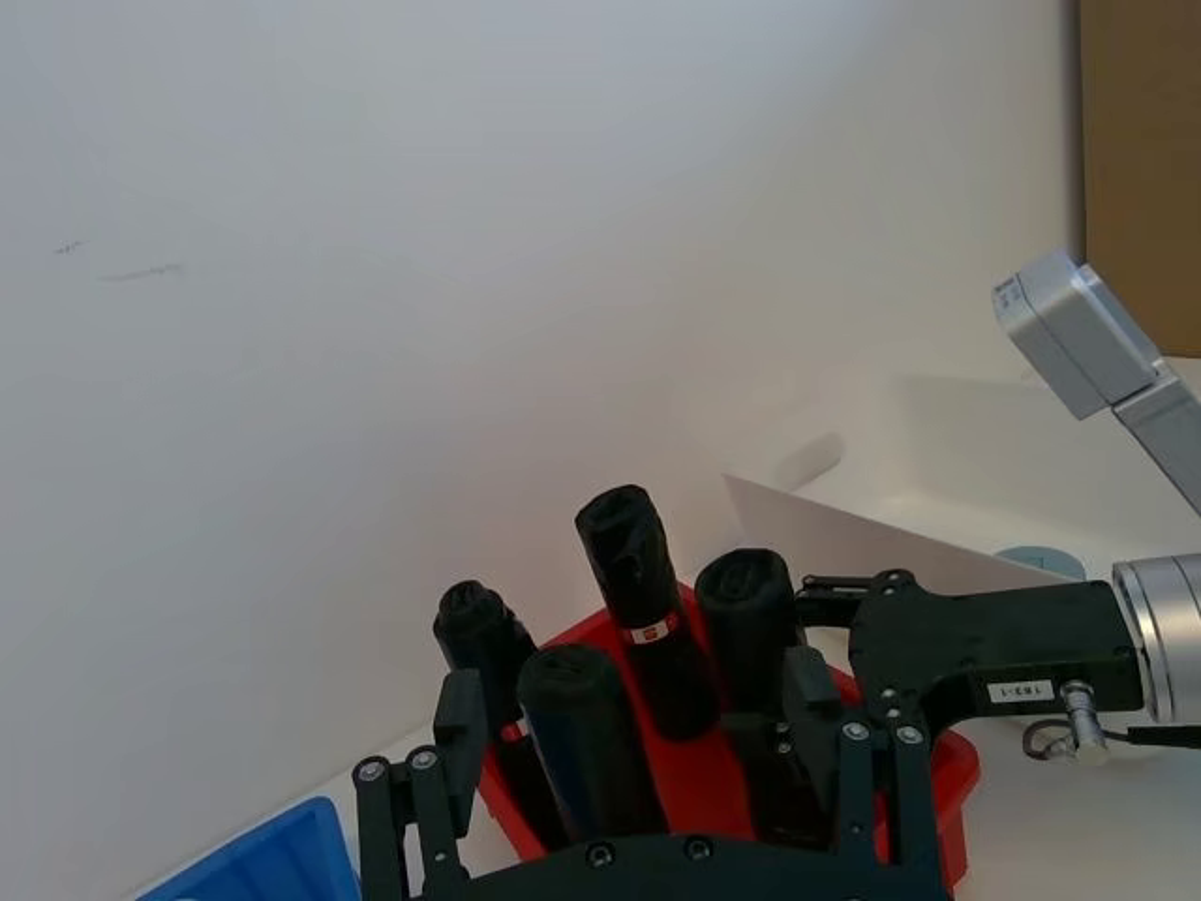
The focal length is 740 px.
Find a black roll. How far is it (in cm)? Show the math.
Location: (573, 695)
Edges: (544, 760), (636, 730)
Size in the image = √((636 - 544)² + (760 - 730)²) = 97 px
Actual size ≈ 3.7 cm
Distance = focal length × actual size / size in the image = 740 × 3.7 / 97 = 28.2 cm
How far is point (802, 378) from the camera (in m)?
0.66
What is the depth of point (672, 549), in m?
0.62
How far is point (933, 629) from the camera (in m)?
0.28
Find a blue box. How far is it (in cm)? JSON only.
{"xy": [289, 858], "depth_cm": 38.5}
